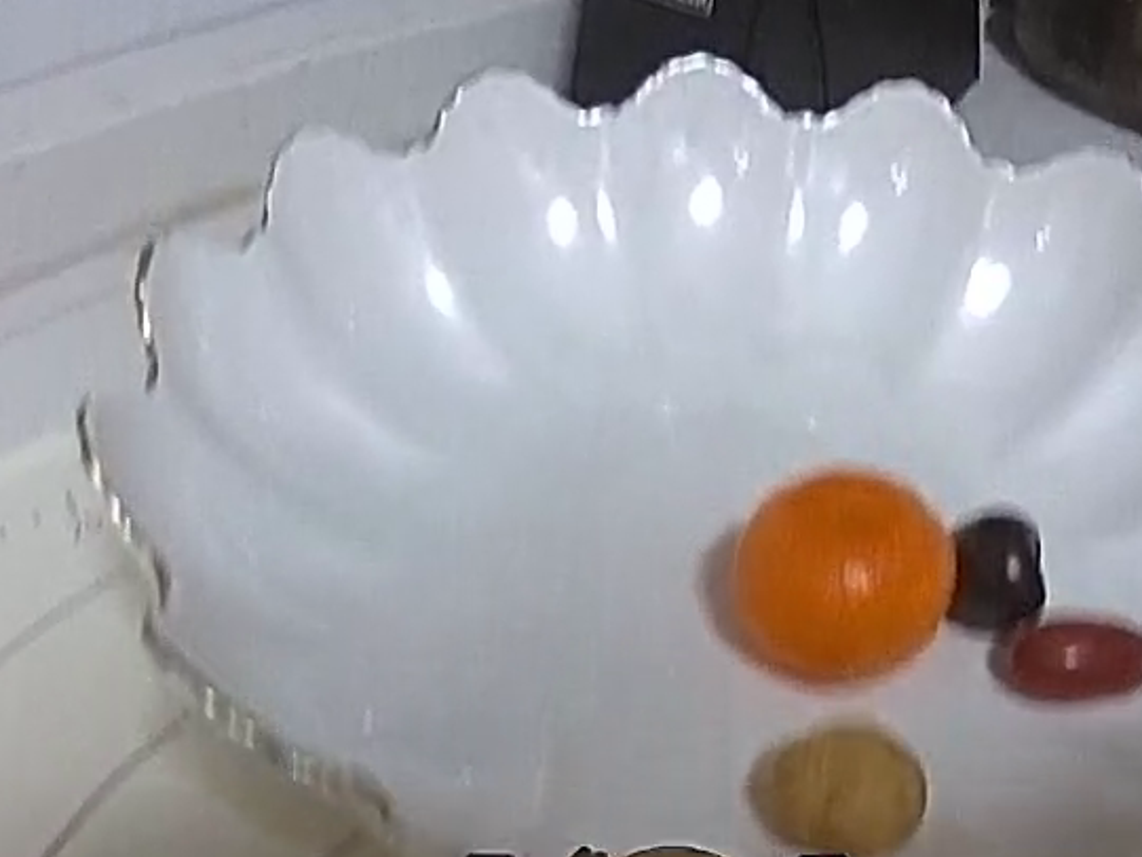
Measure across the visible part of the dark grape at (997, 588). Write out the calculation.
Actual span ≈ 2.8 cm
Edge pixels: (993, 640), (1003, 512)
Span in the image = √((1003 - 993)² + (640 - 512)²) = 128 px
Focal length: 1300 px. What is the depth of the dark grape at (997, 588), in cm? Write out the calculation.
Distance = focal length × actual span / span in the image = 1300 × 2.8 / 128 = 28.4 cm
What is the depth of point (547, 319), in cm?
34.5
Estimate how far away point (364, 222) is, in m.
0.32
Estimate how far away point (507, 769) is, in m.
0.25
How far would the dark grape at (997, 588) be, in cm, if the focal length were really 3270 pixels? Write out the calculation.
Distance = focal length × actual span / span in the image = 3270 × 2.8 / 128 = 71.5 cm
